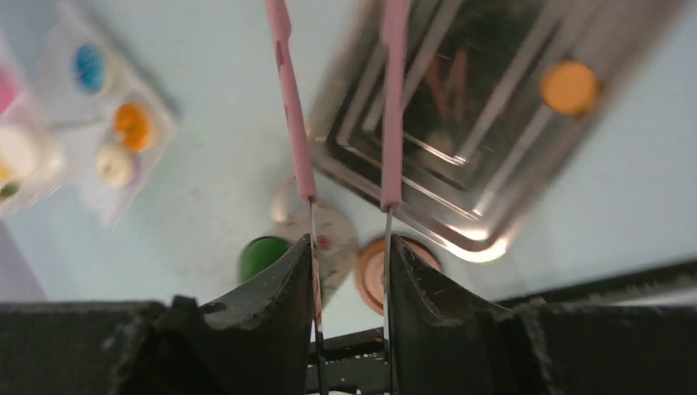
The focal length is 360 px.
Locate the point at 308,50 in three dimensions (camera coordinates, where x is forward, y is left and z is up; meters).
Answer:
(0.400, 0.049, 0.167)

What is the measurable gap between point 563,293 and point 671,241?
108mm

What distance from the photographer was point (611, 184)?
0.333m

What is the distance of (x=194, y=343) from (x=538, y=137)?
370 mm

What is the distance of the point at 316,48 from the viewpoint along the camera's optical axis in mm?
397

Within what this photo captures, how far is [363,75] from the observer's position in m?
0.385

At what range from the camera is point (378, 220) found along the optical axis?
16.73 inches

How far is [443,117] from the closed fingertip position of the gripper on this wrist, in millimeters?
261

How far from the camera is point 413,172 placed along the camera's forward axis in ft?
1.296

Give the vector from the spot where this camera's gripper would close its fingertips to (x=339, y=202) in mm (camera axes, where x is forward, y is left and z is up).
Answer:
(287, 15, 13)

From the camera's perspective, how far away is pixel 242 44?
427 mm

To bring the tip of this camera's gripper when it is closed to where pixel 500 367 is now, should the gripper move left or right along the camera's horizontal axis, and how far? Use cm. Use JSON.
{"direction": "right", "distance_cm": 1.9}

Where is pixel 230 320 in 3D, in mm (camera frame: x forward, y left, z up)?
(66, 23, -23)

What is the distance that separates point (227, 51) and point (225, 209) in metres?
0.209

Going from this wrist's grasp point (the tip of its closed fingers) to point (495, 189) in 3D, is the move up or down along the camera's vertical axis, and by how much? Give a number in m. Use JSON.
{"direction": "up", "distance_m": 0.027}

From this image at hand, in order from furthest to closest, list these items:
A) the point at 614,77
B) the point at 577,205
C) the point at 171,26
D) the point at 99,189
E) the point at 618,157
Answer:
the point at 99,189 > the point at 171,26 > the point at 577,205 > the point at 618,157 > the point at 614,77

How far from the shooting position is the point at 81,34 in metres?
0.494

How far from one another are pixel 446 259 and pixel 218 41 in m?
0.384

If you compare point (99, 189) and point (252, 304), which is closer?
point (252, 304)

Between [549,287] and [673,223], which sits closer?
[673,223]

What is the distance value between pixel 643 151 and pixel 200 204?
1.723 feet

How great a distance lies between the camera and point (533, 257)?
37.6 cm

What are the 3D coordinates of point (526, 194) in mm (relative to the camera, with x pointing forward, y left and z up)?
(355, -176, 4)

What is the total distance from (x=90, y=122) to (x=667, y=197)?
0.732 metres

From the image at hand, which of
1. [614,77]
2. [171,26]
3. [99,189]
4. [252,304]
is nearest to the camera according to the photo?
[252,304]

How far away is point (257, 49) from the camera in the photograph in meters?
0.422

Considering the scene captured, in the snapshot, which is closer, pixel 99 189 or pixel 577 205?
pixel 577 205
